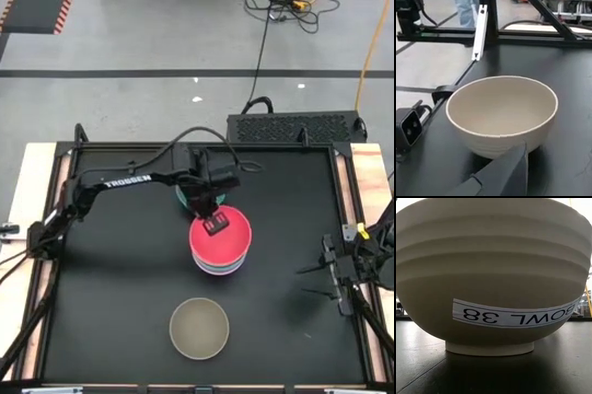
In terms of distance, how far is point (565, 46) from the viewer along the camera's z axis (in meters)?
0.727

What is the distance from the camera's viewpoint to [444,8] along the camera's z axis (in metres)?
4.045

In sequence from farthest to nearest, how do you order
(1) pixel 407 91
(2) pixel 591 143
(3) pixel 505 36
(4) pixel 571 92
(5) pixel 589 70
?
(1) pixel 407 91, (3) pixel 505 36, (5) pixel 589 70, (4) pixel 571 92, (2) pixel 591 143

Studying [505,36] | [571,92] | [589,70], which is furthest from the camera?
[505,36]

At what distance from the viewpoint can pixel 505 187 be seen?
2.70 inches

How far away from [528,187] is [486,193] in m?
0.297

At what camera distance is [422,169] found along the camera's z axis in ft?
1.298

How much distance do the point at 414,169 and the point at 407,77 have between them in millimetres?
2206

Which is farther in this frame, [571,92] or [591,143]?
[571,92]

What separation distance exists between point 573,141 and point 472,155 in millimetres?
152

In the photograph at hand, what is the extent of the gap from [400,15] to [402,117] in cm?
49.1

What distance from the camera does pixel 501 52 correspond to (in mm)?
730

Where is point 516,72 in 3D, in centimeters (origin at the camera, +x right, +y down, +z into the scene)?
(5.3, -5.6, 62.0)

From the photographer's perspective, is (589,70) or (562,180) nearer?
(562,180)

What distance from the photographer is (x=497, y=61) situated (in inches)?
26.91

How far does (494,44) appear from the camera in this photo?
2.564ft

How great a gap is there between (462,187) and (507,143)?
0.851ft

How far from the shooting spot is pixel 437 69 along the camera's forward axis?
2.613 m

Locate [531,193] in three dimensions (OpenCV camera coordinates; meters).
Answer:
(0.046, 0.117, 0.335)

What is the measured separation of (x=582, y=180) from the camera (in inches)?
13.48

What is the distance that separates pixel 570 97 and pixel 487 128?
0.599ft

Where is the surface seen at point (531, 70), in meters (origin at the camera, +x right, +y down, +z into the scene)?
(0.086, -0.061, 0.623)

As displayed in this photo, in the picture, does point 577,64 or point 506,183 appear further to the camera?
point 577,64
